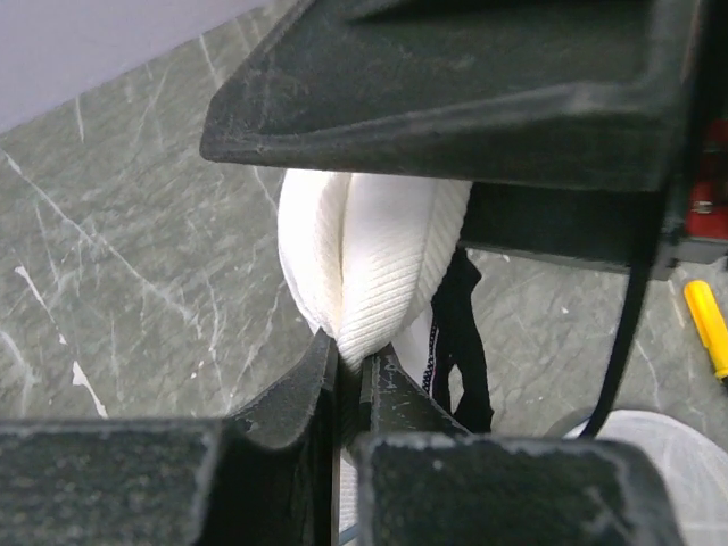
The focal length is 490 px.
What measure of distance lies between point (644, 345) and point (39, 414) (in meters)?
0.483

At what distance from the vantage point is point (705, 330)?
385mm

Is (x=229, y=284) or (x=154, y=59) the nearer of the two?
(x=229, y=284)

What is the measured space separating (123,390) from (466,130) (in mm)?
398

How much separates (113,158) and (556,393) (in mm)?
462

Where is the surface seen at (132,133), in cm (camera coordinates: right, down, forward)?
(-23.5, -14.1, 50.4)

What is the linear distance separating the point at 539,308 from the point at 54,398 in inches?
15.63

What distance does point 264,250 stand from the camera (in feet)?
1.444

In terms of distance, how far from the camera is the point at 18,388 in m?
0.391

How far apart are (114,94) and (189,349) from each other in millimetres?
307

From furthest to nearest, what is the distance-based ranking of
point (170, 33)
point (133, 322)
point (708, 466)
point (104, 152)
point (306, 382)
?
point (170, 33)
point (104, 152)
point (133, 322)
point (708, 466)
point (306, 382)

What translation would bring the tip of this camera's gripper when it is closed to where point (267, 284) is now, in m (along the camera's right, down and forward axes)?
(-0.081, -0.008, 0.276)

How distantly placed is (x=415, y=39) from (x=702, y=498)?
0.408m

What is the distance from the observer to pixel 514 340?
0.398 m

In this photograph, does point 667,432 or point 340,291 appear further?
point 667,432

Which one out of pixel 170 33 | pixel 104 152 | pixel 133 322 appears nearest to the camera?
pixel 133 322

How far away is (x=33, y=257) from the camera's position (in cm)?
44.3

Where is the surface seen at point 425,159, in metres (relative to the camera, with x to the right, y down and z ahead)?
(0.009, -0.016, 0.069)

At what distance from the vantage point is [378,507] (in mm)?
31

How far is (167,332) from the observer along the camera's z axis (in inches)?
16.10

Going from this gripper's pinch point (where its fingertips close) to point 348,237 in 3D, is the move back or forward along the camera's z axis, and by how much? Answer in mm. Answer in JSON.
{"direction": "back", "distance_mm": 40}

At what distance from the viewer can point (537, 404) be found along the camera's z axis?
1.230 feet

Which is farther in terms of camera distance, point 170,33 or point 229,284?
point 170,33

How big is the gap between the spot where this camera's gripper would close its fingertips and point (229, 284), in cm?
30.0

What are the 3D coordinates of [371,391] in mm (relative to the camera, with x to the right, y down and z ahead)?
(1, 22, 93)

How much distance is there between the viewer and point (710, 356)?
0.383 metres

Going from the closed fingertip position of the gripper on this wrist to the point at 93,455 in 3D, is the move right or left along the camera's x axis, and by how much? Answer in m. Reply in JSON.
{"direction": "left", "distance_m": 0.017}
